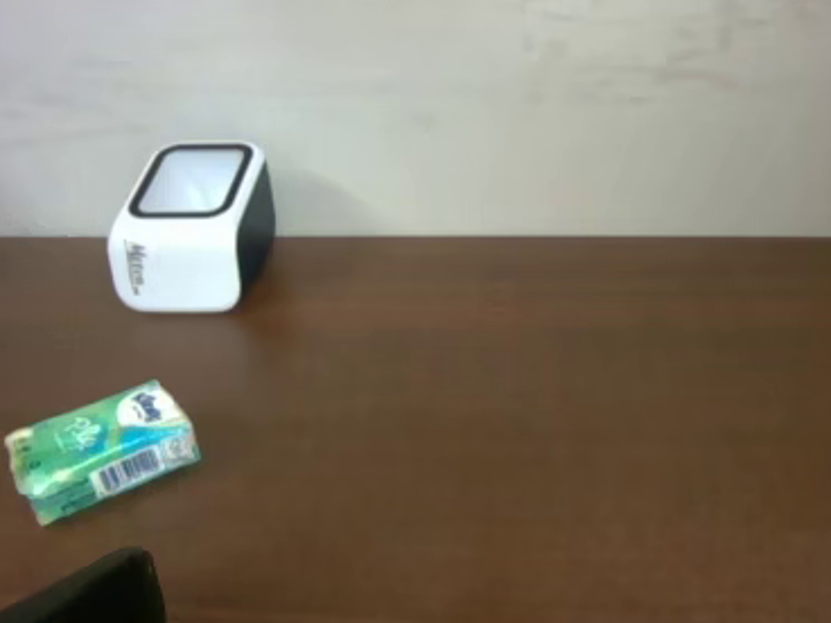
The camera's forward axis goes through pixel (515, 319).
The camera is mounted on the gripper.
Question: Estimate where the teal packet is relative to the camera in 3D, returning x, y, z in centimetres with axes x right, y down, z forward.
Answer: (-19.6, 6.1, 34.3)

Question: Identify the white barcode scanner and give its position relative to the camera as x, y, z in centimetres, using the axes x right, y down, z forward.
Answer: (-21.8, -5.8, 49.4)

